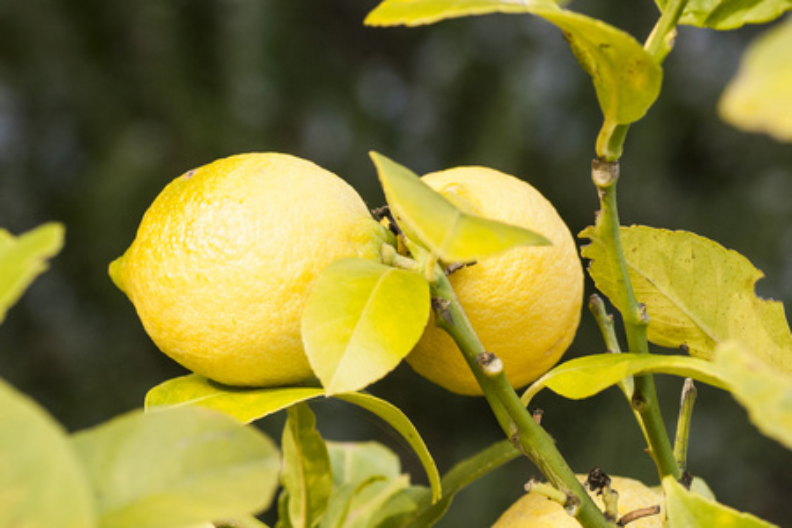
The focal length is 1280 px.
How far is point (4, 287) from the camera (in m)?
0.272
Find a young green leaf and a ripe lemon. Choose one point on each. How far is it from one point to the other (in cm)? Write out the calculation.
Young green leaf: at (284, 400), depth ≈ 35.8 cm
Ripe lemon: at (240, 263), depth ≈ 36.8 cm
Difference across the image ≈ 4.1 cm
Depth difference = 36.8 - 35.8 = 1.0 cm
Distance = √(difference across the image² + depth difference²) = √(4.1² + 1.0²) = 4.2 cm
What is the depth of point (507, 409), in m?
0.361
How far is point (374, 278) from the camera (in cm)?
35.0
